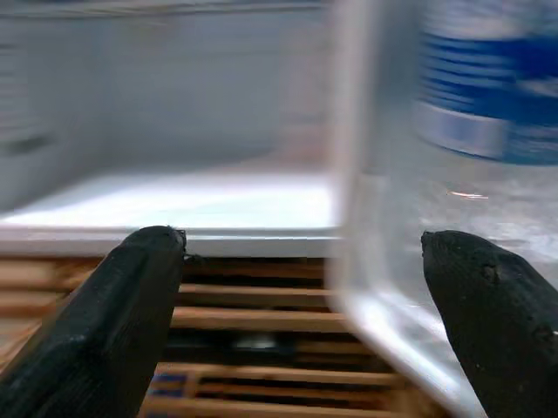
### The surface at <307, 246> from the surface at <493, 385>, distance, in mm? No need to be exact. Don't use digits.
Two hundred fifty-five millimetres.

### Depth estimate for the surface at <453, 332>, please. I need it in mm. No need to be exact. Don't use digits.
Eighty-five millimetres.

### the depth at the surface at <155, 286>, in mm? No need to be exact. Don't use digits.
Seventy-five millimetres.

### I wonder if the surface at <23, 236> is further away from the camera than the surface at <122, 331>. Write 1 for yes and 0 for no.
1

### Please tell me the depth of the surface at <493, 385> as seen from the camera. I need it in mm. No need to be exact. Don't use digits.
Seventy-two millimetres.

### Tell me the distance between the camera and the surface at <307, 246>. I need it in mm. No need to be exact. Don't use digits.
Three hundred twenty-seven millimetres.

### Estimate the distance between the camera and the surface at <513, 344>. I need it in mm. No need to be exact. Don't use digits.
Sixty-six millimetres.

